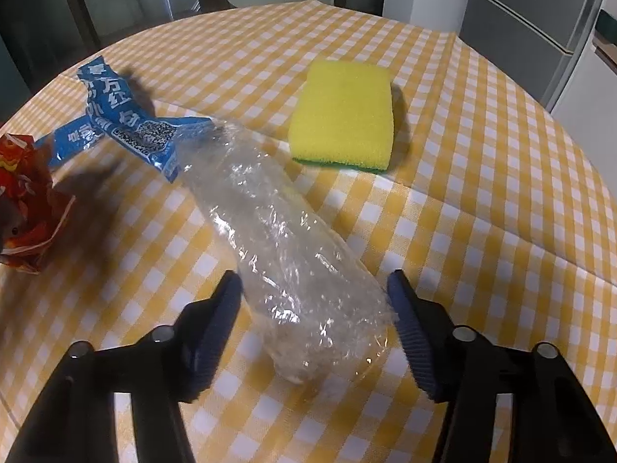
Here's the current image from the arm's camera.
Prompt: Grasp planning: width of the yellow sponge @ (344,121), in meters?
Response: 0.059 m, roughly.

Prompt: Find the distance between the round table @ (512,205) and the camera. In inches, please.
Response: I'd say 6.4 in.

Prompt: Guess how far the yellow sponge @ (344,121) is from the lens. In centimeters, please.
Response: Estimated at 16.5 cm.

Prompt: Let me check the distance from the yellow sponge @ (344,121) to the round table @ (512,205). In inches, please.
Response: It's about 4.7 in.

